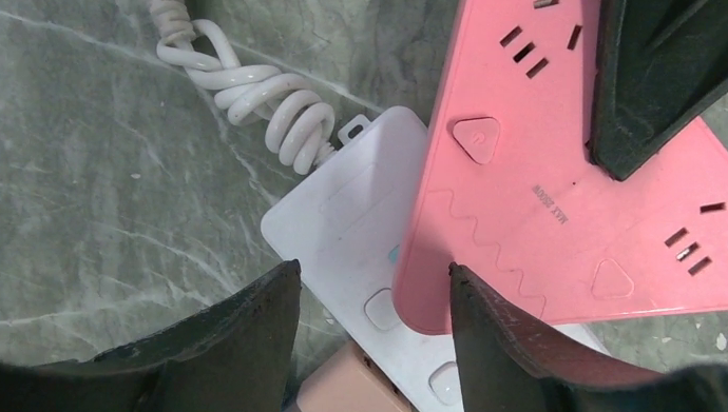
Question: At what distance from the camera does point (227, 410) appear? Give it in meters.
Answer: roughly 0.084 m

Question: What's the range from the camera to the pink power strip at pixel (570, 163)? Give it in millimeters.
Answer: roughly 144 mm

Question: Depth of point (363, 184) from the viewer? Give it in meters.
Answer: roughly 0.181 m

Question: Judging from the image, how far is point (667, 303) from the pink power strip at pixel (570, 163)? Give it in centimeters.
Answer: roughly 5.9 cm

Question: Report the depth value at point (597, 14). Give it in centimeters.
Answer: roughly 13.7 cm

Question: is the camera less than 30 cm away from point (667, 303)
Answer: yep

